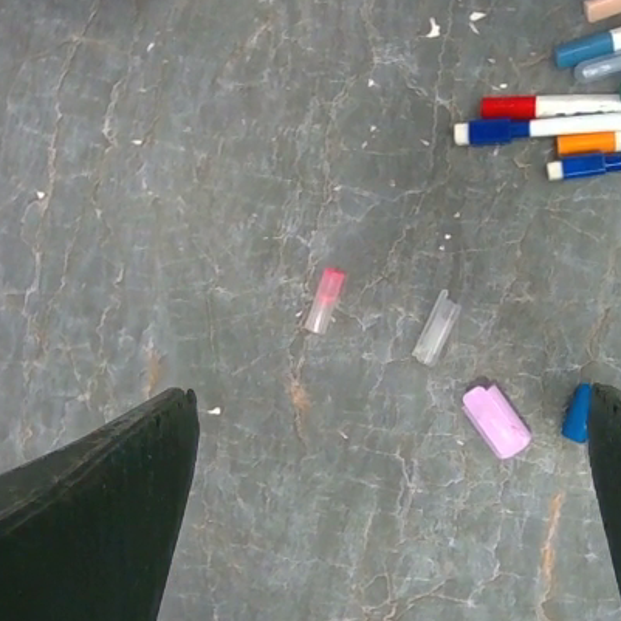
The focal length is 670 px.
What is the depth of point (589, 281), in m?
0.38
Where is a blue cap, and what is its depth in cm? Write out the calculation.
Location: (593, 44)
Endpoints: (554, 59), (612, 41)
Span in the image = √((612 − 554)² + (59 − 41)²) = 61 px
Actual span ≈ 3.1 cm
Depth = focal length × actual span ÷ span in the image = 670 × 3.1 ÷ 61 = 34.0 cm
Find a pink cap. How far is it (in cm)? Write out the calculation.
Location: (490, 411)
Endpoints: (473, 389), (518, 451)
Span in the image = √((518 − 473)² + (451 − 389)²) = 77 px
Actual span ≈ 4.3 cm
Depth = focal length × actual span ÷ span in the image = 670 × 4.3 ÷ 77 = 37.4 cm
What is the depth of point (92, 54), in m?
0.42
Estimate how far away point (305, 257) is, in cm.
40.8
